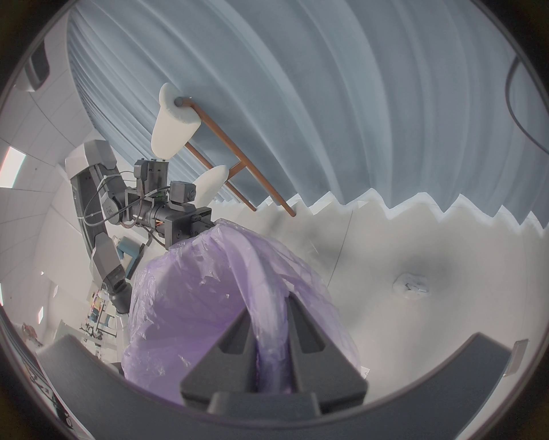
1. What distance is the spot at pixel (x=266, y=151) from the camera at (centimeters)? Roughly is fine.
The spot at pixel (x=266, y=151) sits about 64 centimeters away.
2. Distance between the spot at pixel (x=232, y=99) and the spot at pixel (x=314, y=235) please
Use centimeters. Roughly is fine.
Just about 62 centimeters.
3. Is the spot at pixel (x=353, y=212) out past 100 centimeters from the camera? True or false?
False
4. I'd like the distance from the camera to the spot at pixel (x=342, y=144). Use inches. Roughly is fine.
I'd estimate 17 inches.
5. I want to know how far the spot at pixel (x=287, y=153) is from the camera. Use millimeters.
The camera is 540 millimeters from the spot at pixel (x=287, y=153).
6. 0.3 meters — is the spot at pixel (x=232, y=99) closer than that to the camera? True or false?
False
